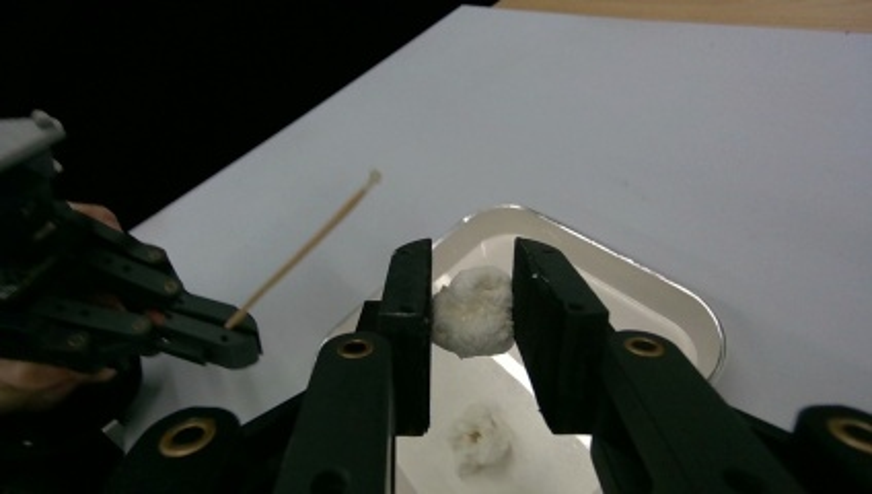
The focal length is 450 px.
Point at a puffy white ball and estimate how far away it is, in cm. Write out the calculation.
Position in the image: (474, 334)
Opposite edges: (470, 269), (473, 355)
Size in the image = sqrt((473 - 470)^2 + (355 - 269)^2) = 86 px
Real size: about 1.8 cm
Depth = focal length * real size / size in the image = 450 * 1.8 / 86 = 9.4 cm
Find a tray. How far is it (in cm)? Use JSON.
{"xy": [652, 305], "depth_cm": 19.9}
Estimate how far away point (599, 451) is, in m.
0.07
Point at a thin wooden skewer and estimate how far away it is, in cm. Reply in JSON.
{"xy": [354, 198], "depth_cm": 34.1}
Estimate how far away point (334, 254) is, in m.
0.32
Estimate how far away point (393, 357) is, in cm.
7.5
